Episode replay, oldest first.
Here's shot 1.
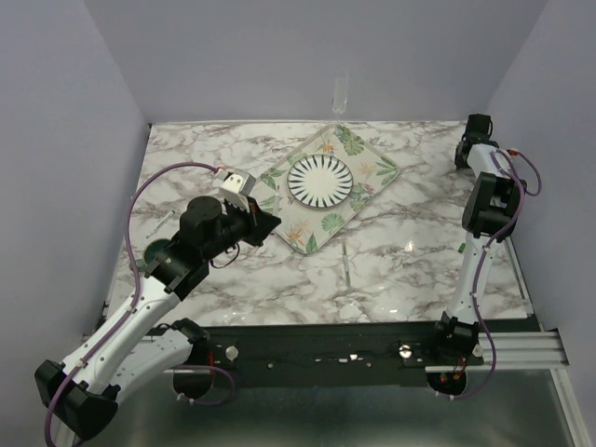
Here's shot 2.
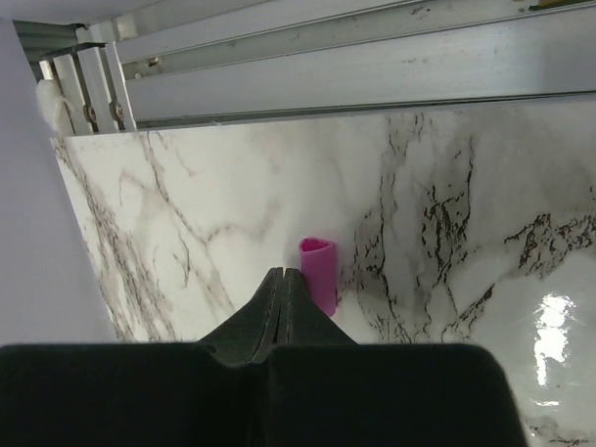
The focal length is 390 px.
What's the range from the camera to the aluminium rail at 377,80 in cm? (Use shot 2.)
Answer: 12.8
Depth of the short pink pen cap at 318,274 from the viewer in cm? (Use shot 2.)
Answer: 14.2
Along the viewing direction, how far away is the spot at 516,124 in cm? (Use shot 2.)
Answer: 9.5
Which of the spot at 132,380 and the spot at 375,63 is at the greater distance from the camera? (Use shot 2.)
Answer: spot at 375,63
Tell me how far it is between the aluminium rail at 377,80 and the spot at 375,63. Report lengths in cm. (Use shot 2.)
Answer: 0.6
